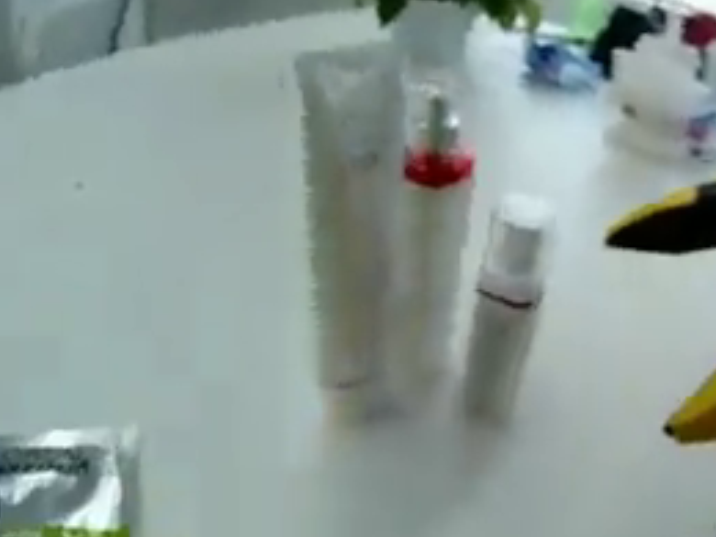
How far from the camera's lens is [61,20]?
1009 millimetres

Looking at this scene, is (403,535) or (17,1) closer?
(403,535)

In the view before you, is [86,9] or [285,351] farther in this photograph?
[86,9]

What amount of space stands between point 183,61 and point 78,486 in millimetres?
906

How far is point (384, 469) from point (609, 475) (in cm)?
11.8

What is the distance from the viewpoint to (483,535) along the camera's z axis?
0.243 metres

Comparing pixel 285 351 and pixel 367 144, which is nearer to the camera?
pixel 367 144

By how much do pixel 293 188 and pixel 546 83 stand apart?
62.7 centimetres

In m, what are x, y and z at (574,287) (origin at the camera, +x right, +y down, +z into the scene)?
(0.162, 0.014, 0.417)

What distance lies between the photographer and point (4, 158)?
621 millimetres

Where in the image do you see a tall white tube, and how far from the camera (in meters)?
(345, 216), 0.231 meters

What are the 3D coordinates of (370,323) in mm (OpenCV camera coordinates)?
(6, 25, 268)

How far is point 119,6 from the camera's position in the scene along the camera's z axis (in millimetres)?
1219

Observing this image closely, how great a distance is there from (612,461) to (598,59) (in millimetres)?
1030

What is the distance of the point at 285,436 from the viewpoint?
29.4cm

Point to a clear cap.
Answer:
(519, 240)

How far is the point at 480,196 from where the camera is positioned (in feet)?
1.779

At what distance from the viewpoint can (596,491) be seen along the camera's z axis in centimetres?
26.0

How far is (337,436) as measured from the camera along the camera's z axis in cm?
29.5
